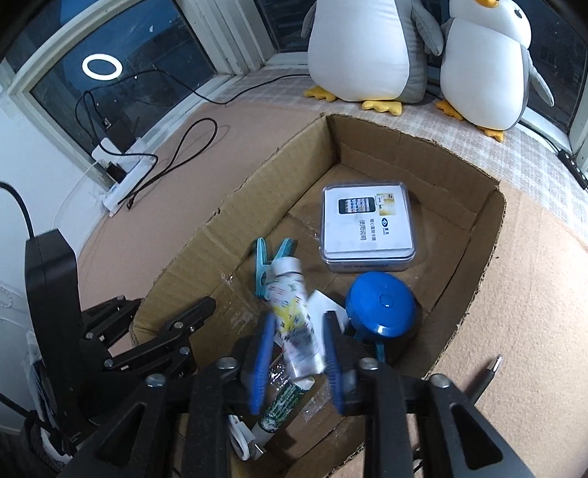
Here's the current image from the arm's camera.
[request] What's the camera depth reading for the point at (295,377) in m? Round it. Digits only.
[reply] 0.13
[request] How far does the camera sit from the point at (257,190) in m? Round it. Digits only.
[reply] 0.19
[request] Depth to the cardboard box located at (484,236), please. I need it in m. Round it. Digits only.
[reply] 0.12
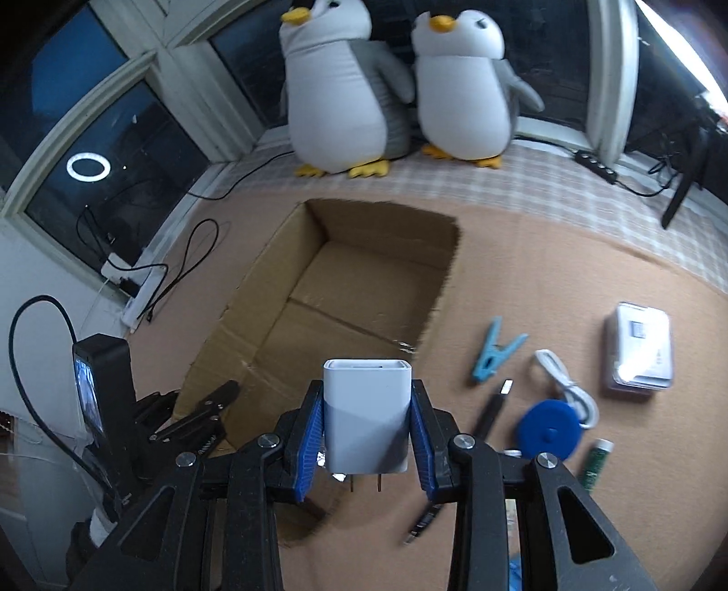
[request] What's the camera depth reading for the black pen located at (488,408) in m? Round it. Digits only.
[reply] 0.19
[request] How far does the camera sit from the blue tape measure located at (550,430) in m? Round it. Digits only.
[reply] 0.15
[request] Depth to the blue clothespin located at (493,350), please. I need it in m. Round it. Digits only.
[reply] 0.20
